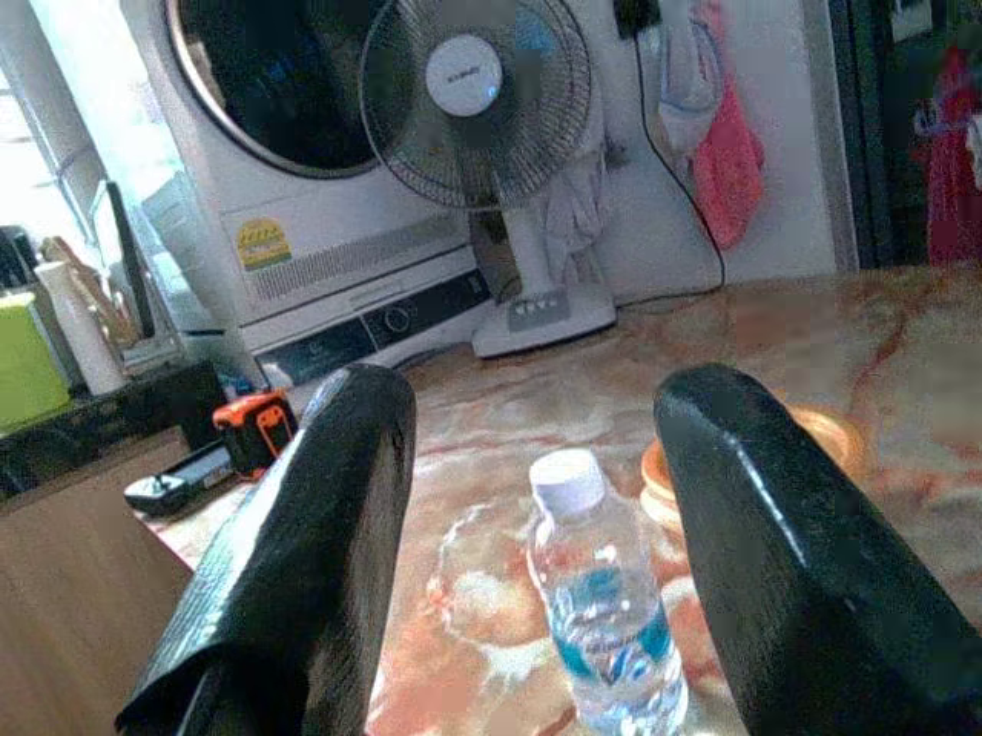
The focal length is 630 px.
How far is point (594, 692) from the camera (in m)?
0.270
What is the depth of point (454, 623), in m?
0.392
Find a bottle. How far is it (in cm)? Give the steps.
Position in the image: (591, 574)
Edge pixels: (547, 611), (655, 581)
Size in the image = √((655 − 547)² + (611 − 581)²) = 112 px
Real size ≈ 4.9 cm
Depth = focal length × real size / size in the image = 630 × 4.9 / 112 = 27.6 cm
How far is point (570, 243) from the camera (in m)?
1.183
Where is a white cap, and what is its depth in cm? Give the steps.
Position in the image: (568, 476)
Edge pixels: (533, 490), (602, 473)
Size in the image = √((602 − 533)² + (490 − 473)²) = 71 px
Real size ≈ 3.1 cm
Depth = focal length × real size / size in the image = 630 × 3.1 / 71 = 27.5 cm
